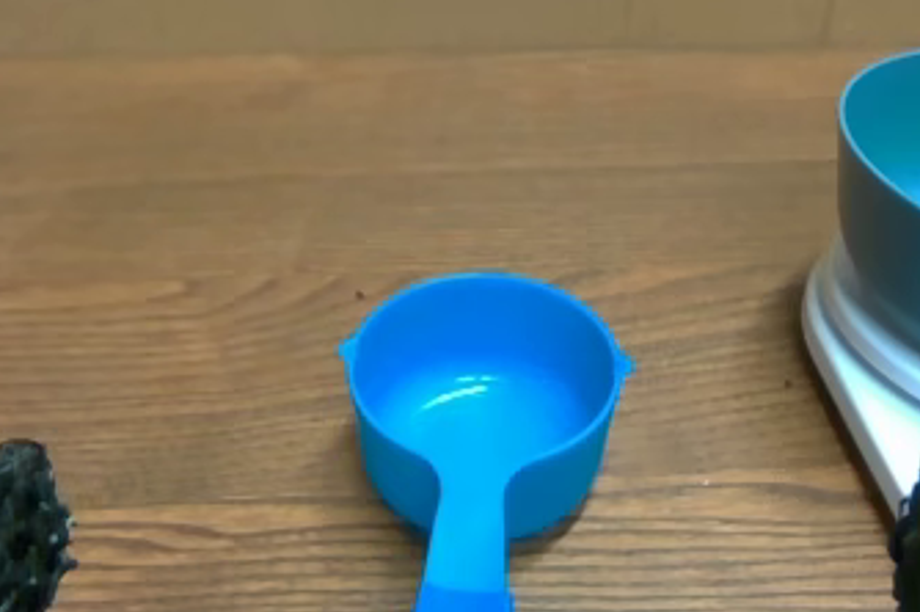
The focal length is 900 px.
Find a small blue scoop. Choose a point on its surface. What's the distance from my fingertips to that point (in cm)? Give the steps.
Where the fingertips would meet: at (493, 493), depth ≈ 9.5 cm
Small blue scoop: at (488, 368), depth ≈ 32.2 cm
Forward = object depth - fingertip depth = 32.2 - 9.5 = 22.7 cm
Right of the fingertips ≈ -0.4 cm
Down from the fingertips ≈ 3.5 cm
Straight-line distance = sqrt(forward^2 + right^2 + down^2) = sqrt(22.7^2 + (-0.4)^2 + 3.5^2) = 23.0 cm
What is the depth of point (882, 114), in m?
0.36
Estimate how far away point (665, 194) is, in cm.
46.4
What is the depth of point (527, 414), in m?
0.31
